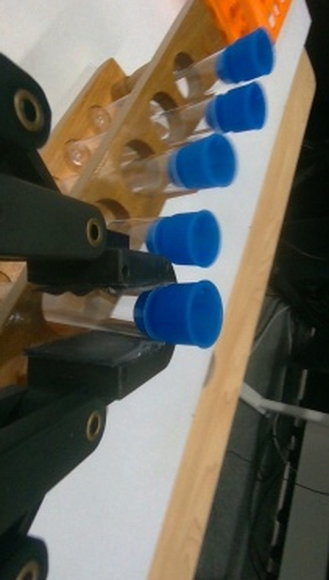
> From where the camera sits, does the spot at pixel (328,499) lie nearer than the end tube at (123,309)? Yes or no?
no
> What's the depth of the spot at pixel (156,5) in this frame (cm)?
25.9 cm or so.
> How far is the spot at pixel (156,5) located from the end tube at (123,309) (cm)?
Roughly 29.4 cm.
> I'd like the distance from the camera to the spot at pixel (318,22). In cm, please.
The spot at pixel (318,22) sits about 104.2 cm away.
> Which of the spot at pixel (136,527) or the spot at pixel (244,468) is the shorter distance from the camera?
Should be the spot at pixel (136,527).
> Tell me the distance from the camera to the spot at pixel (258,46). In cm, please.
The depth is 12.6 cm.
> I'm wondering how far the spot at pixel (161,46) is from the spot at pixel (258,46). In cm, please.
Around 4.7 cm, point to point.
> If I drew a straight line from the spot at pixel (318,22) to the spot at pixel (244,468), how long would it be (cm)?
approx 175.2 cm
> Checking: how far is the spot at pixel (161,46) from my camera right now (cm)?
That's 14.8 cm.
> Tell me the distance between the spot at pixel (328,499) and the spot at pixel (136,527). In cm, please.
Roughly 140.0 cm.
